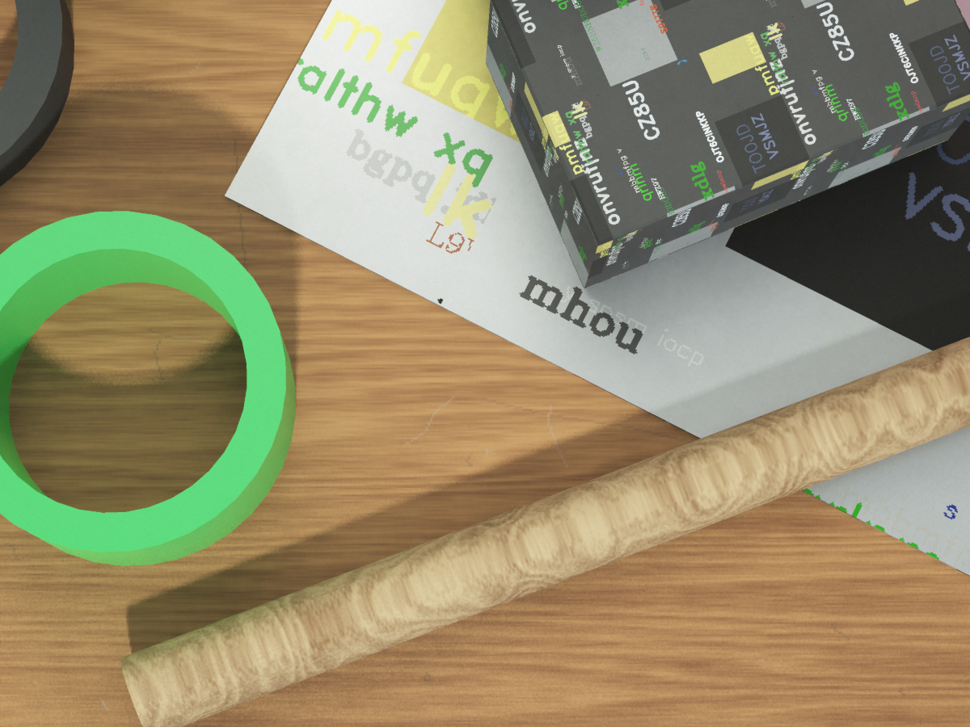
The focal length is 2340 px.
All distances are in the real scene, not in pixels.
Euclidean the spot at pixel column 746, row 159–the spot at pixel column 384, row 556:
16.2 centimetres
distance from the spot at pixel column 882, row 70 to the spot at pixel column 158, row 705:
27.5 centimetres
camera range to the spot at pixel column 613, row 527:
68.2 centimetres
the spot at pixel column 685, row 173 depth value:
66.0 centimetres
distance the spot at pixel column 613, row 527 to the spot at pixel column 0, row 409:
18.5 centimetres
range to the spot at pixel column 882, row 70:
66.6 centimetres
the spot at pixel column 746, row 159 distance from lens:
66.1 centimetres
